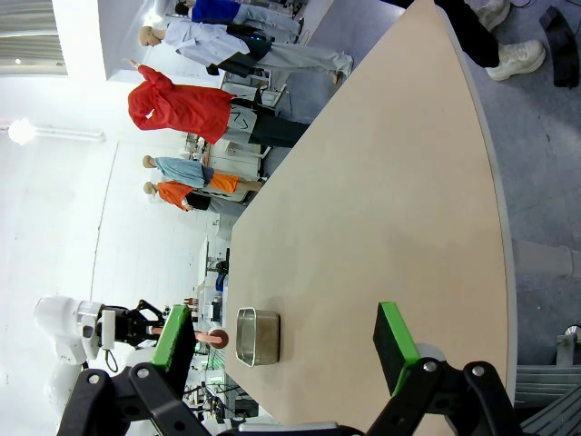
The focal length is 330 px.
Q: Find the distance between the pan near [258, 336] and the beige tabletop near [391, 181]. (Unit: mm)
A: approx. 416 millimetres
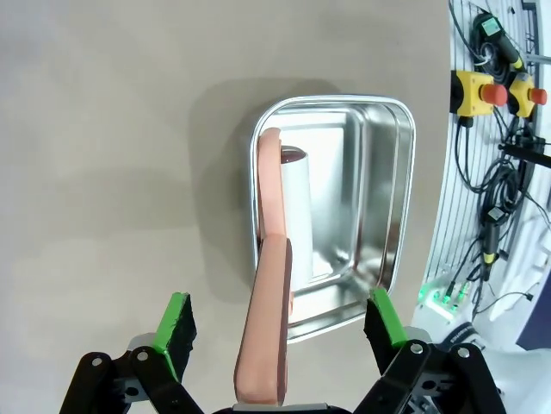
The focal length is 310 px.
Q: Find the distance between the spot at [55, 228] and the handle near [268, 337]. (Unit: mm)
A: approx. 176 millimetres
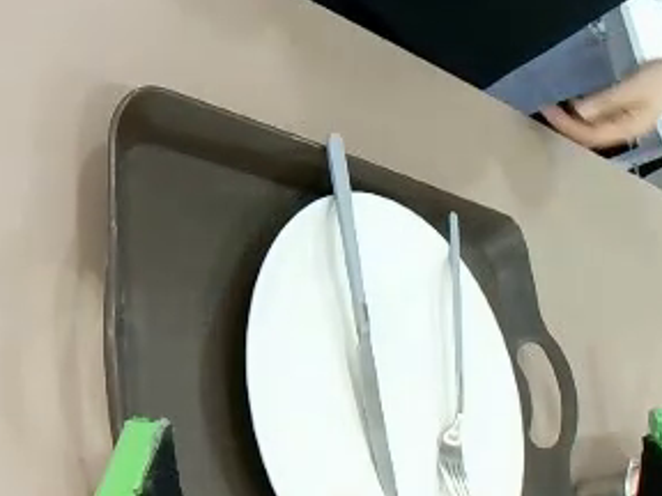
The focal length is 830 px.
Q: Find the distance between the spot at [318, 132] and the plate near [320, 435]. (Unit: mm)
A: approx. 204 millimetres
